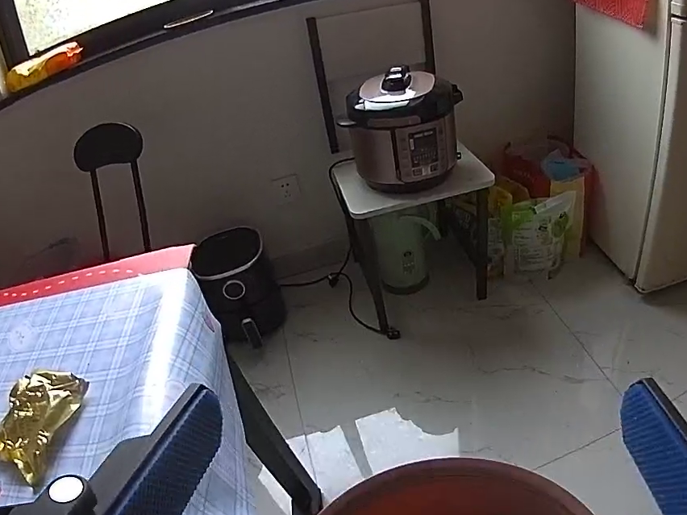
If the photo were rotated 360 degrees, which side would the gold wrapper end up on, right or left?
left
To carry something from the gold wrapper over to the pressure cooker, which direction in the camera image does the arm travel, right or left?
right
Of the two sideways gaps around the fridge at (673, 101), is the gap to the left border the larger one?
yes
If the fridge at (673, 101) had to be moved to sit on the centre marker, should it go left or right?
left
